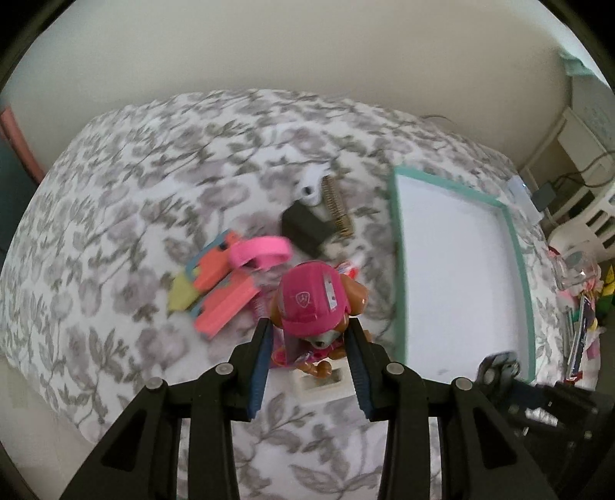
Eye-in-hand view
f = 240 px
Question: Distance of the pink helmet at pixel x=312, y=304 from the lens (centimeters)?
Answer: I'd say 9.0 cm.

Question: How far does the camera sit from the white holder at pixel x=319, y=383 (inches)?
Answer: Depth: 7.3 in.

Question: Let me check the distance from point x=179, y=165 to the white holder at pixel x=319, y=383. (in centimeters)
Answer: 35.0 cm or so.

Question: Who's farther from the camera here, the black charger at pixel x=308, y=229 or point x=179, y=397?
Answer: The more distant is the black charger at pixel x=308, y=229.

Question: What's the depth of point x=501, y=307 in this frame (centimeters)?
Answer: Around 24.5 cm.

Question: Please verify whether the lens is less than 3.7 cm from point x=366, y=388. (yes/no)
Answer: no

